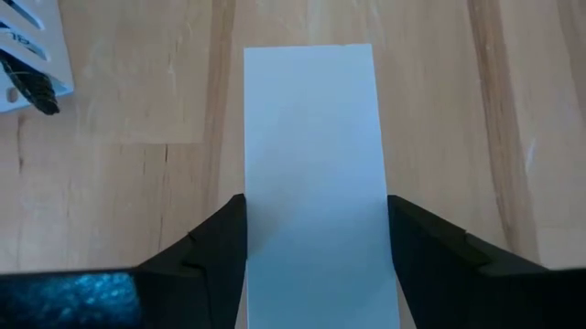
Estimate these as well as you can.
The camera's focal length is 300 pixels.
What is the vertical displacement of the white strip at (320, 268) from the gripper axis in the tool frame?
=> down by 0.007 m
